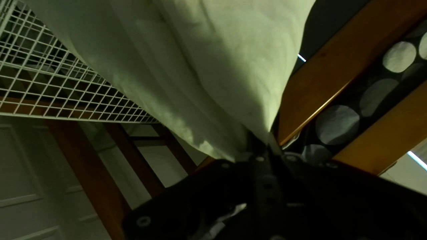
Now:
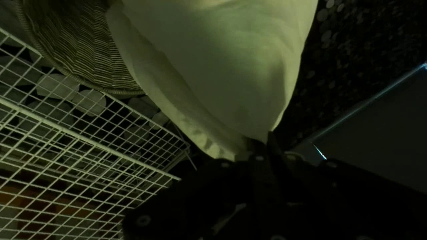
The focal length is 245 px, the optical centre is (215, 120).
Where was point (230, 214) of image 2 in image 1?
on the gripper
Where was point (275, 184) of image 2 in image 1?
on the gripper
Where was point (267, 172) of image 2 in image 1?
on the gripper
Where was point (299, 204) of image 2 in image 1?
on the gripper
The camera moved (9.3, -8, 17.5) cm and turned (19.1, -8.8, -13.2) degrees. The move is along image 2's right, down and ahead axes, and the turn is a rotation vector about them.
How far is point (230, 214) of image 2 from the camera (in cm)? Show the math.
Same point in image 1: it moves with the camera, so can't triangulate
Depth by eye: about 12.2 cm
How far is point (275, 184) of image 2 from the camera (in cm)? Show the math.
Same point in image 1: it moves with the camera, so can't triangulate
Depth by eye: about 9.8 cm
